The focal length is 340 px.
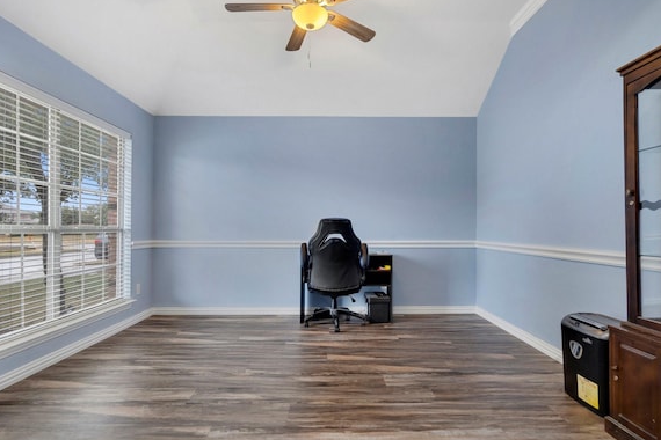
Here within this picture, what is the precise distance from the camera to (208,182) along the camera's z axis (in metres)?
4.06

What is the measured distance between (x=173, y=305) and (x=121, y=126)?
80.1 inches

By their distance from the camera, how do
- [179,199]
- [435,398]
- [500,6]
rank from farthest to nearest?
[179,199] → [500,6] → [435,398]

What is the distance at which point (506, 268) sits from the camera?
337 cm

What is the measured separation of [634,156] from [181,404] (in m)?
2.72

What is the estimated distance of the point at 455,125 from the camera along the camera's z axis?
13.4 feet

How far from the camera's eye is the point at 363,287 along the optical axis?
4030 mm

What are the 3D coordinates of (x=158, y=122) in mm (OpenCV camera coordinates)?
(-2024, -1152, 4082)

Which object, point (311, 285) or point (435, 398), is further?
point (311, 285)

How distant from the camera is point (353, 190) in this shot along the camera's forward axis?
409 cm

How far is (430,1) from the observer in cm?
291

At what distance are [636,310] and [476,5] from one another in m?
2.69

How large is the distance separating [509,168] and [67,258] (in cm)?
403

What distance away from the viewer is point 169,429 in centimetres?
176

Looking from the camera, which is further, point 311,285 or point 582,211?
point 311,285

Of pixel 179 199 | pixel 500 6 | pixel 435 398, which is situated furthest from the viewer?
pixel 179 199

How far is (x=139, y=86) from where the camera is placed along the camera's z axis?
3.50 metres

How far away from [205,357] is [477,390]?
2.01 metres

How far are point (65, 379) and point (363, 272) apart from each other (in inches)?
98.4

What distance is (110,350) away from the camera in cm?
289

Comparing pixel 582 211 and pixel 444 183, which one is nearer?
pixel 582 211

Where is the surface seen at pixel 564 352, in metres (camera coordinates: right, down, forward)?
(1.45, 0.82, 2.06)

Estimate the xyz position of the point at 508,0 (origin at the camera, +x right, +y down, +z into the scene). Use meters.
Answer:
(1.52, -1.87, 2.89)
